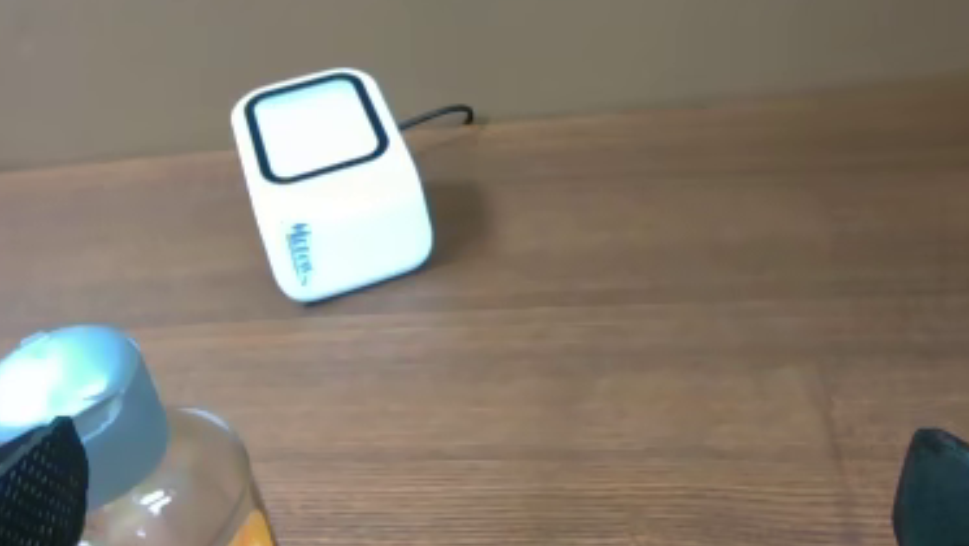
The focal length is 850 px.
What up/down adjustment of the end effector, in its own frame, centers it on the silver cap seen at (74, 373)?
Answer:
Down 32 mm
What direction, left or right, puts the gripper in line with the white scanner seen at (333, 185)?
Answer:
Left
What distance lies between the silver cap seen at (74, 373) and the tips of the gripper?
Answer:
102 mm
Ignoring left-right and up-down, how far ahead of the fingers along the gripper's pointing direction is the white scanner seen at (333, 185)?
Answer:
332 mm
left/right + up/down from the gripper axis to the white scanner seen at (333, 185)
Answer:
Left 86 mm; down 129 mm
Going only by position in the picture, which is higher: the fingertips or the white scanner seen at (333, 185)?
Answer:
The white scanner seen at (333, 185)
